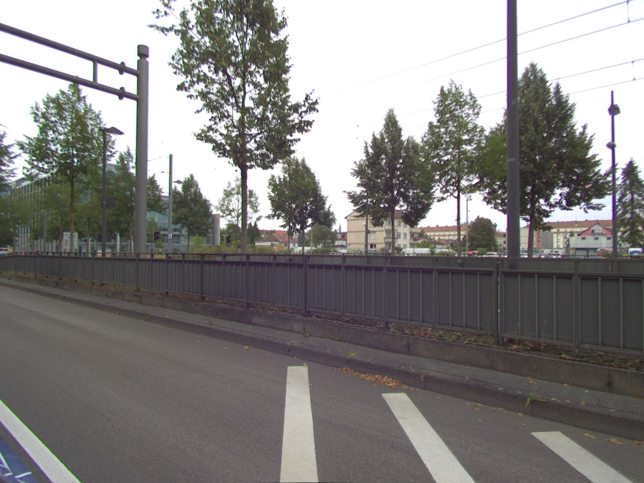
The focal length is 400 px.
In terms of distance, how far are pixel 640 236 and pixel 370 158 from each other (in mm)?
70435

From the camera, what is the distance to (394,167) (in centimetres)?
2974

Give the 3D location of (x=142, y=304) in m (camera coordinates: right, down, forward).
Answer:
(-4.17, 1.43, 9.20)

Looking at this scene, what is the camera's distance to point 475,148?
1501 centimetres

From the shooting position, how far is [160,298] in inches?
345

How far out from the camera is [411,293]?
5062 mm

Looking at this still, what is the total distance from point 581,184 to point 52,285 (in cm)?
2744

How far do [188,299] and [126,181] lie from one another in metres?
29.8

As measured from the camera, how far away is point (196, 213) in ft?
163

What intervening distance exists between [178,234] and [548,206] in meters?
42.3

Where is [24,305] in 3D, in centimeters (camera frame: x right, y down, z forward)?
(-798, 168, 1053)

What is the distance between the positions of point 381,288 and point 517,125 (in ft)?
8.09

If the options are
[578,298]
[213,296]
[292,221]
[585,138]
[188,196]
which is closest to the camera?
[578,298]

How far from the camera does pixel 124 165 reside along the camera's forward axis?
33788 mm

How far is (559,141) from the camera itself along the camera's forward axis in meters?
23.2

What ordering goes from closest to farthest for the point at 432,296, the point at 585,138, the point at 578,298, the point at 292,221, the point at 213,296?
the point at 578,298 → the point at 432,296 → the point at 213,296 → the point at 585,138 → the point at 292,221

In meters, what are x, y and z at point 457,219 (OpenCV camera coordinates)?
(5.57, -0.90, 16.72)

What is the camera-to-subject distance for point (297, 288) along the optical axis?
6.34 m

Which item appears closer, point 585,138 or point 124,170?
point 585,138

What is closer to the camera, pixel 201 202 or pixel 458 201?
pixel 458 201

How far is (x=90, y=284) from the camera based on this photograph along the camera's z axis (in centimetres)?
1159

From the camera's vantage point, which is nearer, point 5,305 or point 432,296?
point 432,296

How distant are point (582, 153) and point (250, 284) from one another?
23574 millimetres
